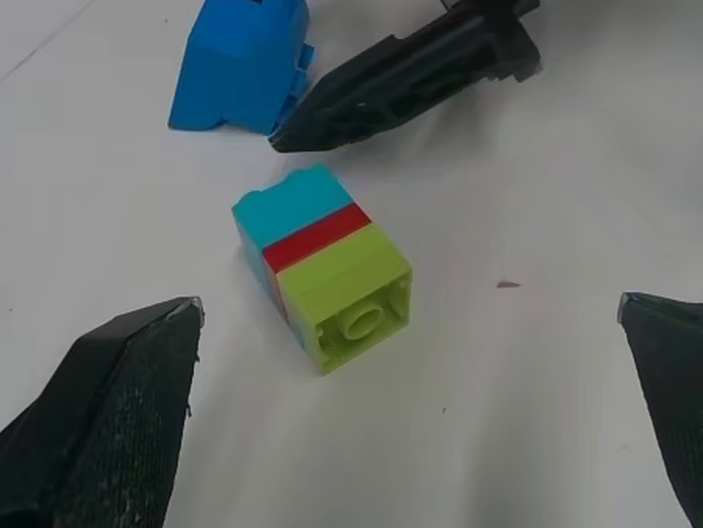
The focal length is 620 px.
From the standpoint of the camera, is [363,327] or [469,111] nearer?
[363,327]

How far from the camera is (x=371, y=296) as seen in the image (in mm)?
168

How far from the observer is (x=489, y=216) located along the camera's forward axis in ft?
0.69

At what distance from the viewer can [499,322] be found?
188 millimetres

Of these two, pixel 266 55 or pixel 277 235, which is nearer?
pixel 277 235

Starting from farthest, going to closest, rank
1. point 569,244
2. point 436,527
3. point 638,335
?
point 569,244
point 436,527
point 638,335

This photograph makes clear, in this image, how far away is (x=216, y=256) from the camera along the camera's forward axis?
0.680 feet

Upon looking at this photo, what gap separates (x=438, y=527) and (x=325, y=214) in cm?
8.7

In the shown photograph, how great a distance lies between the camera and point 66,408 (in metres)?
0.07

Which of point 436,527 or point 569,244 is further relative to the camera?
point 569,244

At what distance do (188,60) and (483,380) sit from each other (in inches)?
5.69

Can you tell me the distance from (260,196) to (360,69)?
1.88 inches

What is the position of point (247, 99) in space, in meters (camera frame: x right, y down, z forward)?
(-0.037, -0.059, 0.221)

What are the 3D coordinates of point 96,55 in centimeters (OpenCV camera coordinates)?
(-11.3, -9.3, 27.4)

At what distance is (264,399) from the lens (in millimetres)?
179

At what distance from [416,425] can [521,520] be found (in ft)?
0.12

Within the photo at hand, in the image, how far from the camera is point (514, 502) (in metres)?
0.16

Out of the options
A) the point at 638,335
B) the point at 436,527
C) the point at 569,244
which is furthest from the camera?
the point at 569,244

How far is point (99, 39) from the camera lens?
0.28 meters

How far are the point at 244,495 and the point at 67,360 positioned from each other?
10.2 cm

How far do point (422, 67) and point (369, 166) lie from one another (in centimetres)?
5.3

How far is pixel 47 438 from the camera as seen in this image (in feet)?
0.21

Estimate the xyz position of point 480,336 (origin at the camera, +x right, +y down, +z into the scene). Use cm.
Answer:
(3.9, 2.2, 18.6)
